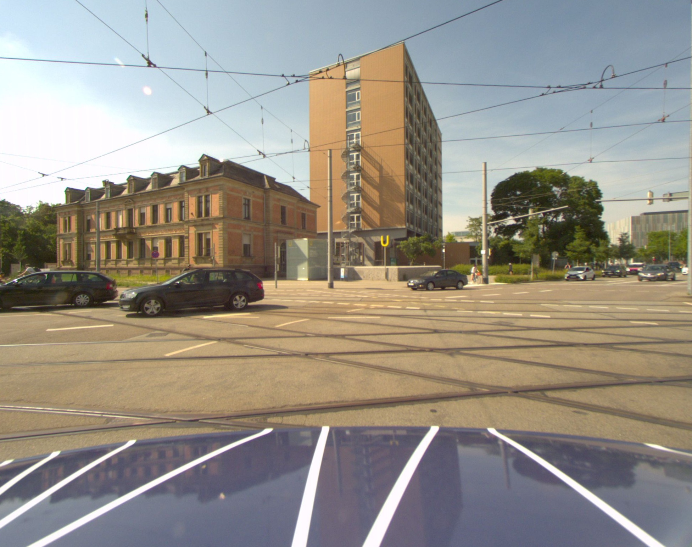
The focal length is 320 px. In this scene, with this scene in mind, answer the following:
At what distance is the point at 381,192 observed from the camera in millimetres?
54792

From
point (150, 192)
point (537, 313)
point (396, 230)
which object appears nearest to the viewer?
point (537, 313)

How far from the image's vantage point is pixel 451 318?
400 inches

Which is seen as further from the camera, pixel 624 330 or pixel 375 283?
pixel 375 283

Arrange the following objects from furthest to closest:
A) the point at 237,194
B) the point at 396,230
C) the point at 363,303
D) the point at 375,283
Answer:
the point at 396,230 > the point at 237,194 > the point at 375,283 > the point at 363,303

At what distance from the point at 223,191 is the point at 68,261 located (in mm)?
32990

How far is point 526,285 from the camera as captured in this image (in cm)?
2726

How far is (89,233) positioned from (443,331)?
5515 centimetres

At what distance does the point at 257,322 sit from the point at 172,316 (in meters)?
3.21

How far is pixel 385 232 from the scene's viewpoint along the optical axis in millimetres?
55092

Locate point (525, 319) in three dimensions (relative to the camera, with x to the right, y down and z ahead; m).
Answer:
(5.25, 1.34, 9.92)

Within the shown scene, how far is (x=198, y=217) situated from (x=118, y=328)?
2909cm

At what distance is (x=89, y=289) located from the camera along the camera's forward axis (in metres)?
11.7

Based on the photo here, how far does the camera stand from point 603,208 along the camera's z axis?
5673cm

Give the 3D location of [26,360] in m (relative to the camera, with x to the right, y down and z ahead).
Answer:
(-5.79, 1.58, 5.50)

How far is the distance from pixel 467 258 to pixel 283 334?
5132cm

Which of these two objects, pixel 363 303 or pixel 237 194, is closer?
pixel 363 303

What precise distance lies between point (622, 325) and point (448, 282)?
13.7m

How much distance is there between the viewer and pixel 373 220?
55.5 metres

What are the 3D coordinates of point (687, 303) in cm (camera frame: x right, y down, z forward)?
(1353, 118, 1384)

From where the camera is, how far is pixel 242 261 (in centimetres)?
3549

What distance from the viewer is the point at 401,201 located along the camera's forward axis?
53.4 meters

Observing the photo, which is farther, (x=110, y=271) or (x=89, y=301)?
(x=110, y=271)
